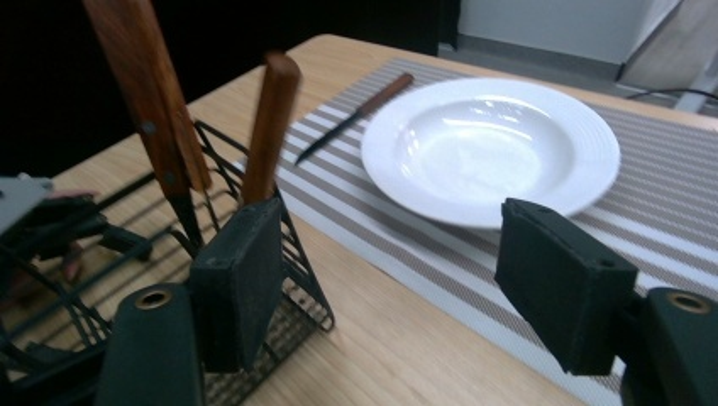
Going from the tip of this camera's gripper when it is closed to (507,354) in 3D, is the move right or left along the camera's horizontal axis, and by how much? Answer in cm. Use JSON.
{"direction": "right", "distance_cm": 8.3}

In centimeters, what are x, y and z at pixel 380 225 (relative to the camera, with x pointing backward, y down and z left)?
(-31.2, 1.9, -1.9)

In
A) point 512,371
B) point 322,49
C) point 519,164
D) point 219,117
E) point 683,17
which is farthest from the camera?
point 683,17

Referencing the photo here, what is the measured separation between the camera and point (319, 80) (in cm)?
52.1

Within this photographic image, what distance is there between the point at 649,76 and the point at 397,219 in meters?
1.718

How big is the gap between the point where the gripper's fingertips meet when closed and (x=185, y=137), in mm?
128

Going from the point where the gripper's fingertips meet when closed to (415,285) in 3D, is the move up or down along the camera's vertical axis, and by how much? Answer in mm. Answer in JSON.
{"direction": "down", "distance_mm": 51}

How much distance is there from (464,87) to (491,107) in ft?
0.125

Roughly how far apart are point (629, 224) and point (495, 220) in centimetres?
11.2

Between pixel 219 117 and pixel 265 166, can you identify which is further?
pixel 219 117

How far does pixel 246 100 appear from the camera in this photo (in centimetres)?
51.1

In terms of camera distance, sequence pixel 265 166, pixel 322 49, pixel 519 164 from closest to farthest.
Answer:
pixel 265 166, pixel 519 164, pixel 322 49

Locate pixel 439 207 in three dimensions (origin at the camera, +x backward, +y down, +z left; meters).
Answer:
(-0.278, 0.002, -0.062)

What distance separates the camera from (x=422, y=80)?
477mm

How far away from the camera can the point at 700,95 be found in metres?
1.275

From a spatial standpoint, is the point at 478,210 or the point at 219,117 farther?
the point at 219,117

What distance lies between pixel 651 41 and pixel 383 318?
2.076 meters

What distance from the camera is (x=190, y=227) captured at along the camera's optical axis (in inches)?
8.03

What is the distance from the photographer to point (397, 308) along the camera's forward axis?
0.841ft

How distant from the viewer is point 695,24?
5.632 feet

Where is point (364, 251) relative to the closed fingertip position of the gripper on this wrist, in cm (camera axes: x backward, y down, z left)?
(-18.3, 3.0, 0.3)

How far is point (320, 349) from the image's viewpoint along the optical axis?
24.4 centimetres

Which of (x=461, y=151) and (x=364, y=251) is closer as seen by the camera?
(x=364, y=251)

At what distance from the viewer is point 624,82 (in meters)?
1.479

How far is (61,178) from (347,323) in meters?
0.412

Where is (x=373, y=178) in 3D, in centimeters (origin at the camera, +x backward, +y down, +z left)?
(-29.9, -2.1, -1.3)

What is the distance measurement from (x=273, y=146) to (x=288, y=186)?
0.781ft
